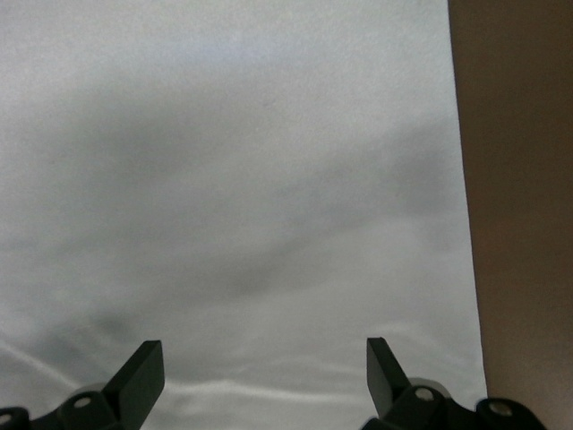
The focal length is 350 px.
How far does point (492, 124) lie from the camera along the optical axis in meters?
0.196

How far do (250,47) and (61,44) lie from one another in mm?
93

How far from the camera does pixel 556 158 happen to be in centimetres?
20.6

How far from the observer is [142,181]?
202 mm

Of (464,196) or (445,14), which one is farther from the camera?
(464,196)

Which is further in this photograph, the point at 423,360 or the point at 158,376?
the point at 423,360

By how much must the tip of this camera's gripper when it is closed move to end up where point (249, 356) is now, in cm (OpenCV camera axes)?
(-1.9, 4.6, 9.8)

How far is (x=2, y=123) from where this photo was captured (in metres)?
0.184

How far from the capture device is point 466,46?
178mm

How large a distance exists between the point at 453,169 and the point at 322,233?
87mm

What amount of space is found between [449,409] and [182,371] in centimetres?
22.0

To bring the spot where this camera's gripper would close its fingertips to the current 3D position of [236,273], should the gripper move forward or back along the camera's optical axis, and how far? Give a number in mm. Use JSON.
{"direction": "forward", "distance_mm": 67}

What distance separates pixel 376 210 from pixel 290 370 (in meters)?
0.146

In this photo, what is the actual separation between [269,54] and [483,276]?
7.98 inches

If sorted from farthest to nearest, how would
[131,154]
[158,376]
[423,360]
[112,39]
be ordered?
[423,360], [131,154], [112,39], [158,376]

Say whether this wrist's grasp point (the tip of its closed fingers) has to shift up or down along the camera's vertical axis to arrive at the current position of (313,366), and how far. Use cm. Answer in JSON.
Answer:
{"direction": "down", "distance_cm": 5.7}

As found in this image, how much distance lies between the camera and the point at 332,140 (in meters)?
0.196

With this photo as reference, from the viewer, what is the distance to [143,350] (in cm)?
13.5

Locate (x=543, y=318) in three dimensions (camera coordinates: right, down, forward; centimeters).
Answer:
(19.2, 7.7, 25.9)

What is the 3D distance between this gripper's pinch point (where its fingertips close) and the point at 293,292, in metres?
0.077

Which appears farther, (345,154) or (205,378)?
(205,378)

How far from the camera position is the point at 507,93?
189 millimetres

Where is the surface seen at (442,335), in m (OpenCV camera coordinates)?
(0.116, 0.090, 0.260)

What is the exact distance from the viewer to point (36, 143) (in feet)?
0.622

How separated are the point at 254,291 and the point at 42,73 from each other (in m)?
0.173

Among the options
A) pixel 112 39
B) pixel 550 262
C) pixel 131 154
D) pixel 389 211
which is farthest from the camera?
pixel 550 262

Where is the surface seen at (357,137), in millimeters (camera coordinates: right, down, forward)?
(39, -45, 196)
